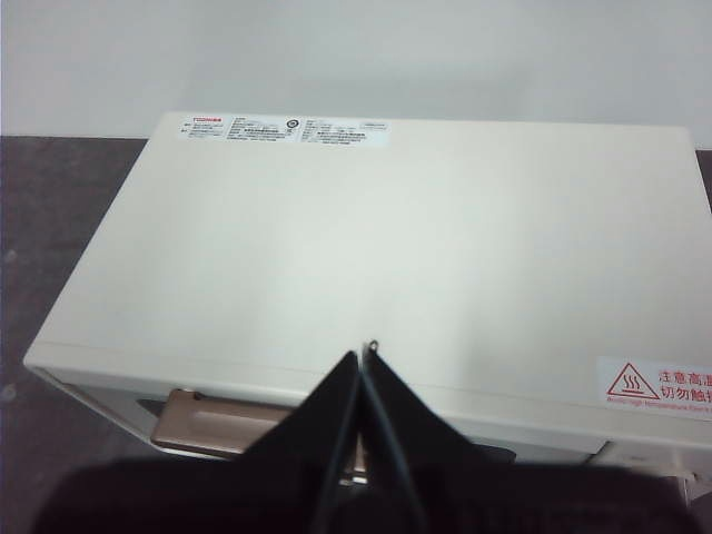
the spot at (507, 53) depth (from camera) (mm)	508
the spot at (421, 154) depth (from camera) (mm)	318
the spot at (602, 132) depth (from camera) (mm)	314
the spot at (520, 377) depth (from camera) (mm)	228
